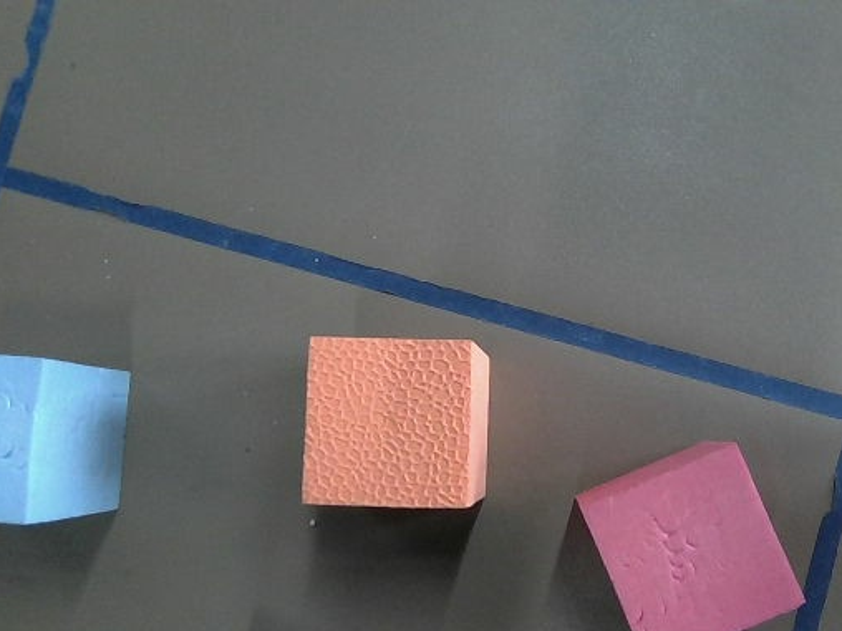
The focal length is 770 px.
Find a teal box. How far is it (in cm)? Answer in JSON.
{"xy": [57, 409], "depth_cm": 29.2}
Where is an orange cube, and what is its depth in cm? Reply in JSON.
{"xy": [396, 406], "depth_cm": 27.3}
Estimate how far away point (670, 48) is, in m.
0.335
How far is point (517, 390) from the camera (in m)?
0.330
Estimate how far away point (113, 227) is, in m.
0.342
